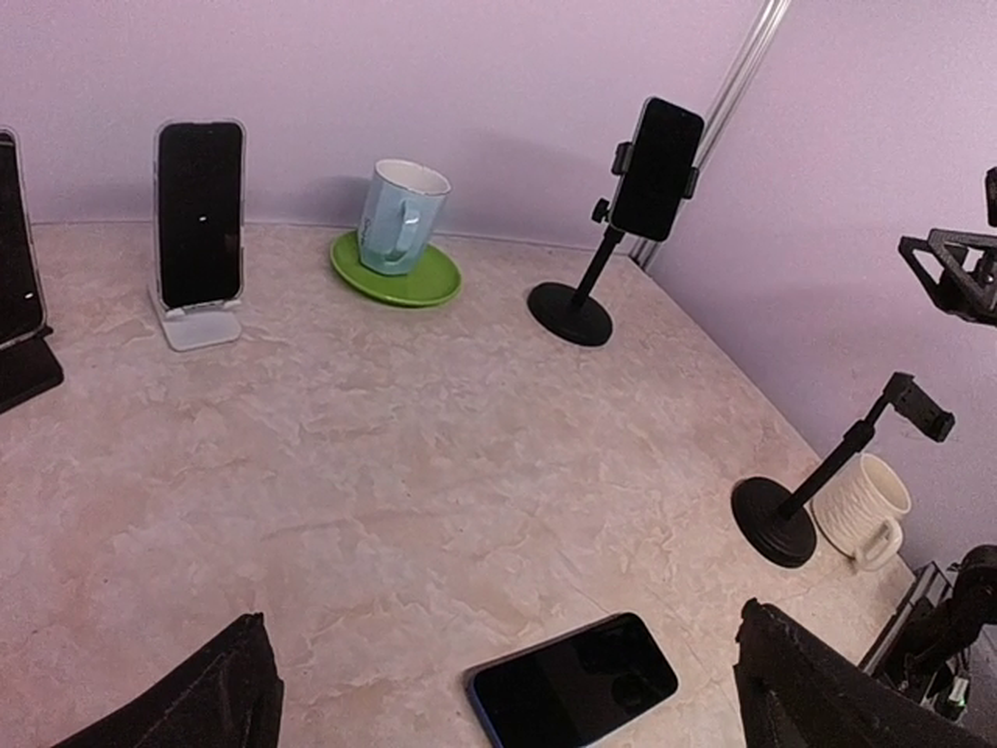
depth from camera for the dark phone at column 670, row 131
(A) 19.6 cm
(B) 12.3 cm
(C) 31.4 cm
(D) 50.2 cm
D
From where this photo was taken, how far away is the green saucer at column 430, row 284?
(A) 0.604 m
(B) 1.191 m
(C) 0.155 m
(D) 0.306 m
A
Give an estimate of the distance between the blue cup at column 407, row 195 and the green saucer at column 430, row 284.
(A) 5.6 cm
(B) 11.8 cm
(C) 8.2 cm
B
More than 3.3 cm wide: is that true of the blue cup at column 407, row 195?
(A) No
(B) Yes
B
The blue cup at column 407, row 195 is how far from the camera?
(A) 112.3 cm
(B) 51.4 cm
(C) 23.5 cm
B
